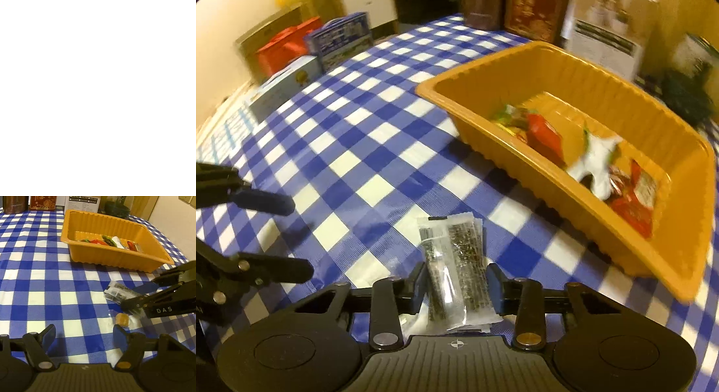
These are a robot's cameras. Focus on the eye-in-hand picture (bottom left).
> what depth is the white box at pixel column 84, row 197 at
Round it.
16 inches.
> is the spot at column 21, row 265 more distant from the lens than the wall at pixel column 187, row 221
No.
> The blue checked tablecloth at pixel column 16, row 280 and the orange tray at pixel column 142, row 259: which of them is farther from the lens?
The orange tray.
> So how far away from us is the spot at column 16, row 202 in this picture? Round it.
14 inches.
